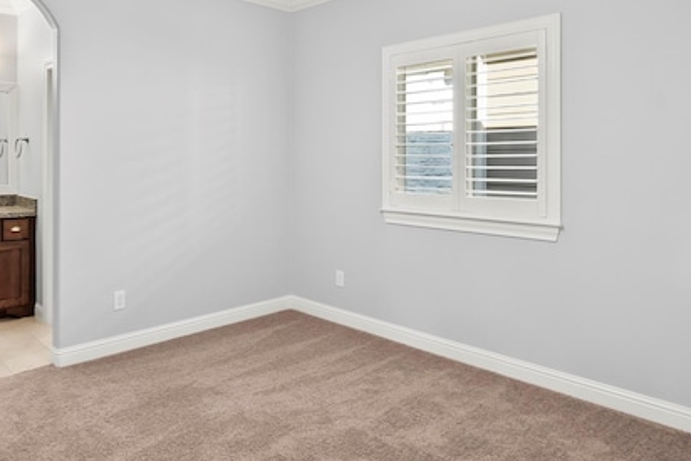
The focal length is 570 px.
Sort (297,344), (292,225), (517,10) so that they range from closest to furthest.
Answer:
(517,10) < (297,344) < (292,225)

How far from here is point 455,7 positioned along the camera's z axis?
371 centimetres

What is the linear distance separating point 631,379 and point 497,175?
1293mm

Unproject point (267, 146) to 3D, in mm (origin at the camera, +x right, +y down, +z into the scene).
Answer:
(-655, -698, 4668)

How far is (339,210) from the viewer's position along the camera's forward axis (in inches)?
178

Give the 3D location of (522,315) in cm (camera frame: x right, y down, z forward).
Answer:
(103, 50, 358)

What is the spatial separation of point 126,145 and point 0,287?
178 cm

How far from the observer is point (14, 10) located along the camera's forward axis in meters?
4.63

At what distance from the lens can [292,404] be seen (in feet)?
10.2

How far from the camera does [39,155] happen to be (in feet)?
14.5

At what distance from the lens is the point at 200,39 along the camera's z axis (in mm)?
4081

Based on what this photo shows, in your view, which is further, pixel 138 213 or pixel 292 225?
pixel 292 225

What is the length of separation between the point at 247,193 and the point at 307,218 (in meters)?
0.56

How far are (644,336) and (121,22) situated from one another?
11.8 ft

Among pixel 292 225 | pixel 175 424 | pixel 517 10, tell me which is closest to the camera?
pixel 175 424

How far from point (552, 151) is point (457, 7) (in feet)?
3.74

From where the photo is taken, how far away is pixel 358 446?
2.72 meters

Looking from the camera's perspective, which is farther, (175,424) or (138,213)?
(138,213)

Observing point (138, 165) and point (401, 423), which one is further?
point (138, 165)

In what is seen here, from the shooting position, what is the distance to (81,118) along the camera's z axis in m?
3.44

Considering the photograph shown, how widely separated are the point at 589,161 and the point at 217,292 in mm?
2711

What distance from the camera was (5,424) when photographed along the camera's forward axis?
2.72 meters

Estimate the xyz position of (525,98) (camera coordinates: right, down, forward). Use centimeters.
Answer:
(103, -78, 343)
